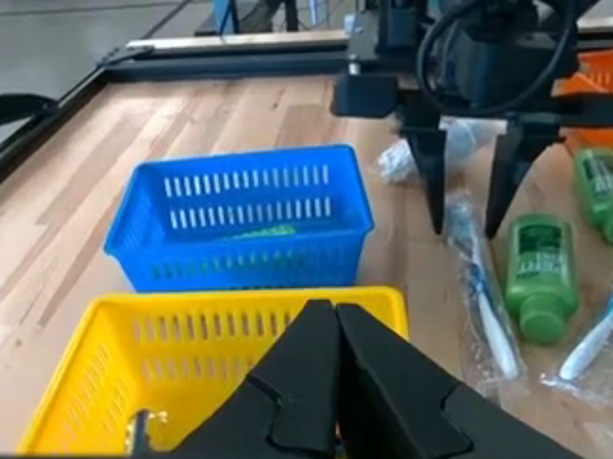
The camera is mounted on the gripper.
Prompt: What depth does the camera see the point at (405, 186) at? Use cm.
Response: 50.9cm

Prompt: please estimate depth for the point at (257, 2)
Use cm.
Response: 206.3cm

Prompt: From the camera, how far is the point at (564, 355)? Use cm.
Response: 33.6cm

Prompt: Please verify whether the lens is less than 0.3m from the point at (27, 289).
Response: Nope

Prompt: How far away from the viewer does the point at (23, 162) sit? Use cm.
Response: 60.6cm

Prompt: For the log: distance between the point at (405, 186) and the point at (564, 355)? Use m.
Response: 0.209m

